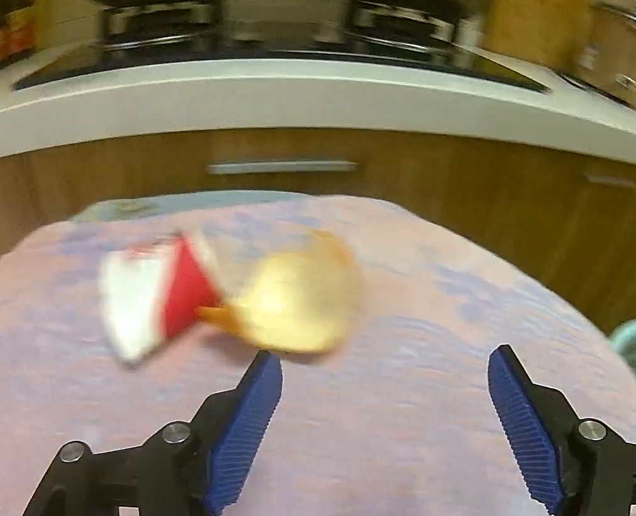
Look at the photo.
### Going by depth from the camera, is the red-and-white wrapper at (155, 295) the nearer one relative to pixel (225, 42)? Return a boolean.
true

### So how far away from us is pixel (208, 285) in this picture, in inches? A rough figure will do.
9 in

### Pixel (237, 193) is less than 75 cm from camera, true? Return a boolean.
true

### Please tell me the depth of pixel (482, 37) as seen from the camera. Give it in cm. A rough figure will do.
81 cm

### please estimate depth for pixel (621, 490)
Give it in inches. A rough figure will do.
2 in

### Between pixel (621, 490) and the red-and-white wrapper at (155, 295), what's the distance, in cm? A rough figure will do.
23 cm

